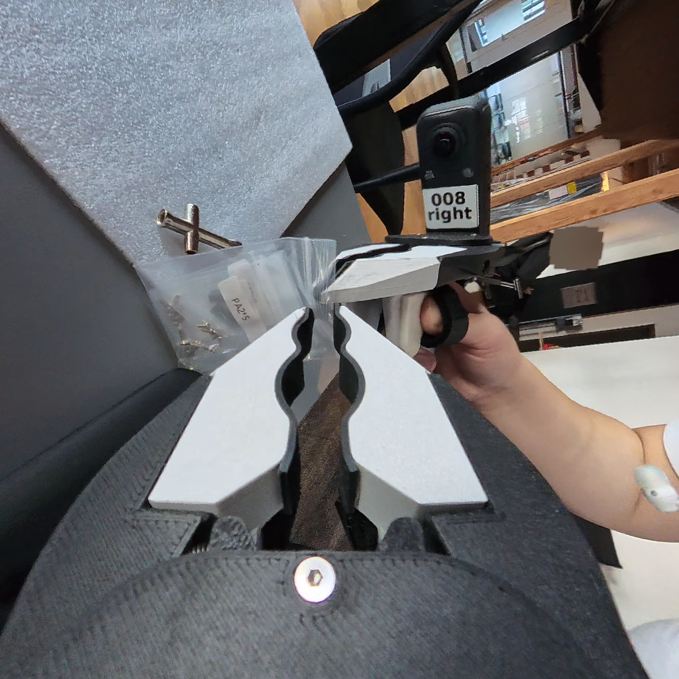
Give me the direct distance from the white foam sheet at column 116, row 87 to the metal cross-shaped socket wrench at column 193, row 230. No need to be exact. 0.07m
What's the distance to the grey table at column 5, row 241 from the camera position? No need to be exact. 0.11m
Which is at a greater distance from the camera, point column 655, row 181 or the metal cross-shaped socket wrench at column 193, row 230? point column 655, row 181
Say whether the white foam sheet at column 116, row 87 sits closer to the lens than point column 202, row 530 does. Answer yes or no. no
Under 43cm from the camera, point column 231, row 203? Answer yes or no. yes
